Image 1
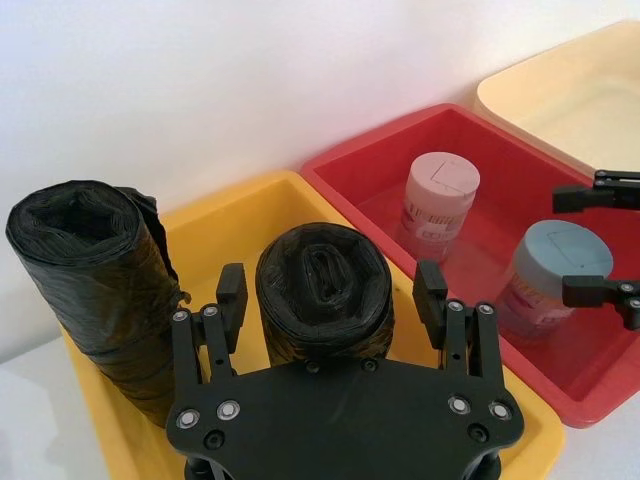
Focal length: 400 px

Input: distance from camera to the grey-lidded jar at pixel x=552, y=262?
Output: 23.1 cm
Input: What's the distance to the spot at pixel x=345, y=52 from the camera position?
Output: 28.5 cm
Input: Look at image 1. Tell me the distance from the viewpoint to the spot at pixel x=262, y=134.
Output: 28.1 cm
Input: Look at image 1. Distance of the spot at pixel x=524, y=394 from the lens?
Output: 18.6 cm
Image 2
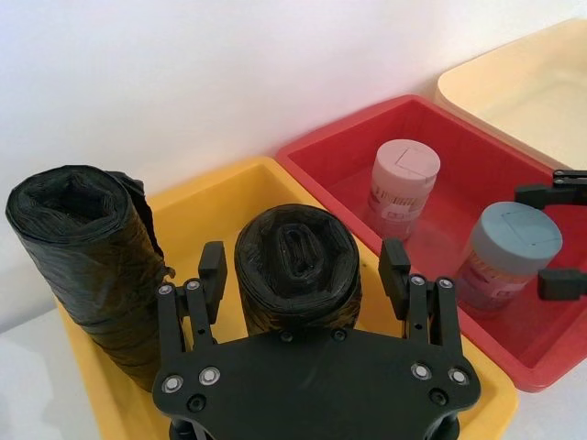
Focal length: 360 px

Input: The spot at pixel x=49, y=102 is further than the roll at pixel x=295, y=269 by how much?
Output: 7.3 cm
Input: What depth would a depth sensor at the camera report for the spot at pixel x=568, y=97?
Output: 51.8 cm
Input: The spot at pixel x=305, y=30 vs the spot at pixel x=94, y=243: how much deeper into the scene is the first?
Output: 14.1 cm
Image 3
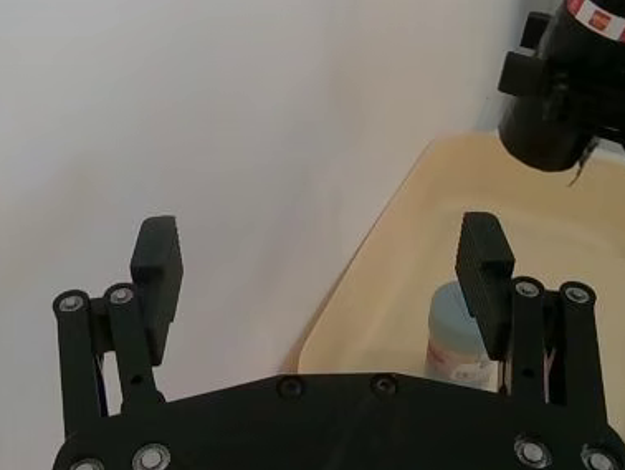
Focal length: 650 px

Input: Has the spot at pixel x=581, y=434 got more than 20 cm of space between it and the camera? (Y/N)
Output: N
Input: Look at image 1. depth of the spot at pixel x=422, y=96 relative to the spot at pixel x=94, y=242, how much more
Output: 23.6 cm
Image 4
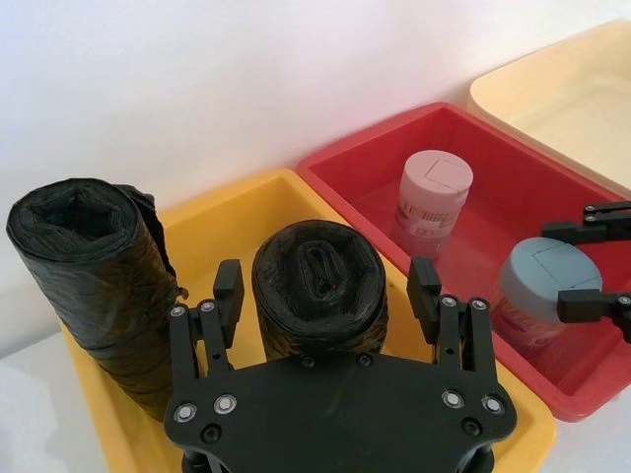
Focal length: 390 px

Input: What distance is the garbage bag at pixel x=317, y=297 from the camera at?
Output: 13.5 cm
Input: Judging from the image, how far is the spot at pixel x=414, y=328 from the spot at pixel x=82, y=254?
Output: 18.5 cm
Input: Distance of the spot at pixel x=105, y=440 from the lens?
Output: 17.1 cm
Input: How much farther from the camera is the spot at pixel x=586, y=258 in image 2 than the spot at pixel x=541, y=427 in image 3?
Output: 18.8 cm
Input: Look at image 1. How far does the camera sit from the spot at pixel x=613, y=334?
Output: 29.0 cm
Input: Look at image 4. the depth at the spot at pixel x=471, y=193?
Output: 38.8 cm
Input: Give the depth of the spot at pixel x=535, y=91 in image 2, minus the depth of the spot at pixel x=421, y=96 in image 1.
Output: 15.8 cm
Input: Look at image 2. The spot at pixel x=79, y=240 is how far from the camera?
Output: 12.7 cm
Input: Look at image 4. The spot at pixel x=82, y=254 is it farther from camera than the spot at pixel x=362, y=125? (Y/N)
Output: N
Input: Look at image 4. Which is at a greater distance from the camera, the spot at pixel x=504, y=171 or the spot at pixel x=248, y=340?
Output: the spot at pixel x=504, y=171
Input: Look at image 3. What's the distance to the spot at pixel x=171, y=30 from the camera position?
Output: 23.9 cm
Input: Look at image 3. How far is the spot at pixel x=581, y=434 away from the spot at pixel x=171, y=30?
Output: 19.5 cm
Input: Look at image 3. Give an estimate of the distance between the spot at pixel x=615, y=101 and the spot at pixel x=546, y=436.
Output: 21.6 cm
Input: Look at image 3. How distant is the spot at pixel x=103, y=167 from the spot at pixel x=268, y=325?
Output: 19.9 cm
